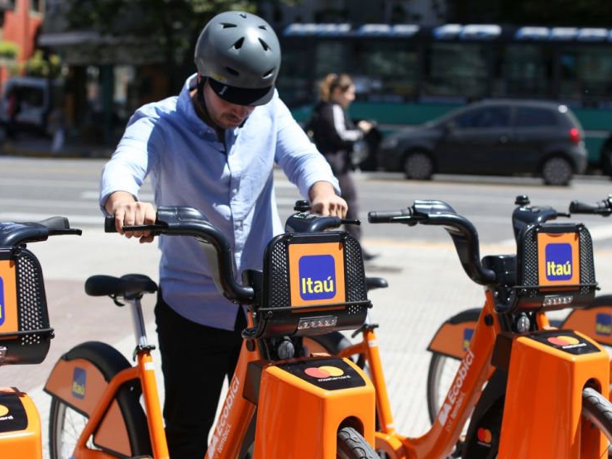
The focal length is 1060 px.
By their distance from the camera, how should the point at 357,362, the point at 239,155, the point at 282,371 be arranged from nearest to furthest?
the point at 282,371 < the point at 239,155 < the point at 357,362

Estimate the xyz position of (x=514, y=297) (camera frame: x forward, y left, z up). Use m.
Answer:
(3.42, -0.67, -0.22)

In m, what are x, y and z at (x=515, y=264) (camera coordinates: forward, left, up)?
(3.52, -0.70, -0.12)

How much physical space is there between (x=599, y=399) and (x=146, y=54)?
89.5ft

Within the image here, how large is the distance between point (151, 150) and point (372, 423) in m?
1.11

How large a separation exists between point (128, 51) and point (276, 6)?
4.60 m

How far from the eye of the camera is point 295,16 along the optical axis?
40.0m

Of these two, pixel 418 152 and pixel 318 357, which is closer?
pixel 318 357

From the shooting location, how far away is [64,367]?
3.58 metres

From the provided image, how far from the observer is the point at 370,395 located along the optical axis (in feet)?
9.11

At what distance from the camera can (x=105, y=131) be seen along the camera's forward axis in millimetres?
32424

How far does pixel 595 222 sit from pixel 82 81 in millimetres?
30147

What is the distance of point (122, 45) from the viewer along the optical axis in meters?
29.3

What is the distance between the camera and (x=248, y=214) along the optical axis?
133 inches

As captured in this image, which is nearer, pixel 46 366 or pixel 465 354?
pixel 465 354

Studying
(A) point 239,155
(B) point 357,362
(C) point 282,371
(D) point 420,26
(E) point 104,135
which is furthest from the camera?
(E) point 104,135

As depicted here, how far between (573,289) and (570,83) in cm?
1989

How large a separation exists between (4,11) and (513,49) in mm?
46244

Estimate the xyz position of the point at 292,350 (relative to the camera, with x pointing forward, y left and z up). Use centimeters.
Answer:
(289, 4, -33)

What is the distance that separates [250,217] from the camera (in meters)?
3.40

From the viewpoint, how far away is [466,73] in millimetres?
23089

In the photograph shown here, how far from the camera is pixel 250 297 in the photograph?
9.36ft

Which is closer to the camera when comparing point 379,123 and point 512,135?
point 512,135
